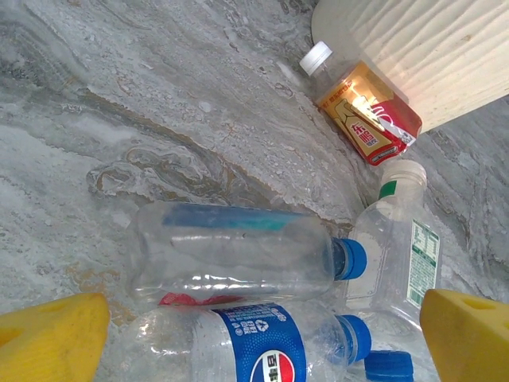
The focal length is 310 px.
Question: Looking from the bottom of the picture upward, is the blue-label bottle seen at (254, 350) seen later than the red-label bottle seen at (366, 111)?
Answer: no

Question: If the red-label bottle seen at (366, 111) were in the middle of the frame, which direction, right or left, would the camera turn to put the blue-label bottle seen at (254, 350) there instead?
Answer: left

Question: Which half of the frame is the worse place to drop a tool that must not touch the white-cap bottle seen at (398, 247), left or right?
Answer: right

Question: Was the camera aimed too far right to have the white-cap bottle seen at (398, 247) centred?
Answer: no

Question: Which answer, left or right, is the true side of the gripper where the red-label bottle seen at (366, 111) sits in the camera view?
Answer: right

